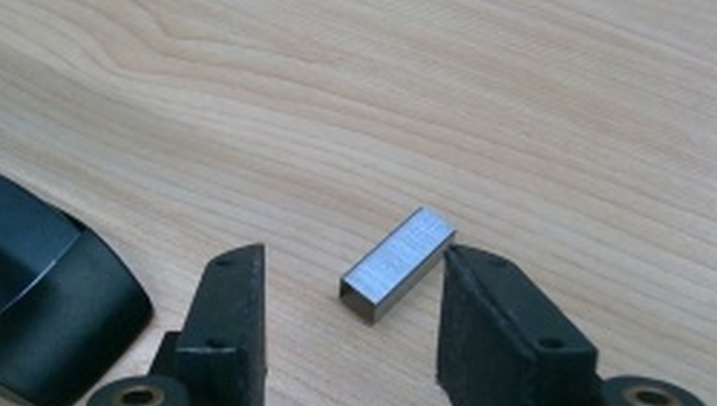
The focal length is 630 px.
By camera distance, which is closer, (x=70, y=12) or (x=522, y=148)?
(x=522, y=148)

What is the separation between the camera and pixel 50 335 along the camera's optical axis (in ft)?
0.48

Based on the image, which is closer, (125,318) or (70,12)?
(125,318)

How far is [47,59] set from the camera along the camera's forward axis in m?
0.23

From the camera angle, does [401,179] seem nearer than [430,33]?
Yes

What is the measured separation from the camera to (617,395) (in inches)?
2.75

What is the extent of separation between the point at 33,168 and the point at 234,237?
0.07 metres

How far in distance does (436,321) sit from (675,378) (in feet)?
0.20

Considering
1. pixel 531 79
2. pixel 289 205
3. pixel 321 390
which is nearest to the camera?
pixel 321 390

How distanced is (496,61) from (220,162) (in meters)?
0.11

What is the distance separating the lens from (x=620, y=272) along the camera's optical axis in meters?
0.18

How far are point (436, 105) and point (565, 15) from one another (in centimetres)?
8.2

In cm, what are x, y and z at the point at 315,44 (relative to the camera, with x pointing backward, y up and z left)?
(-24.8, 6.1, 1.7)

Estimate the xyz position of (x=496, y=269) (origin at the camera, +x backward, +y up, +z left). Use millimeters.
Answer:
(-95, -10, -20)

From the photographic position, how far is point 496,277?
9.2 cm

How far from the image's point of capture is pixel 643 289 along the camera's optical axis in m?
0.18

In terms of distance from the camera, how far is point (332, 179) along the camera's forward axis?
0.20 metres

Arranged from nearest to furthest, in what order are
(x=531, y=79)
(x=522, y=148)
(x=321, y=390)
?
(x=321, y=390)
(x=522, y=148)
(x=531, y=79)

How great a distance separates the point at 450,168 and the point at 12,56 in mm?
171

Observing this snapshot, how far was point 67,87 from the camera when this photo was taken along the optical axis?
8.80 inches

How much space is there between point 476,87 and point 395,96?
0.099 feet

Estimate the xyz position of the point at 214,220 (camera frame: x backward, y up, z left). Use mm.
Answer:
(-188, -5, 44)

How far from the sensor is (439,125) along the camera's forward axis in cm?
22.2
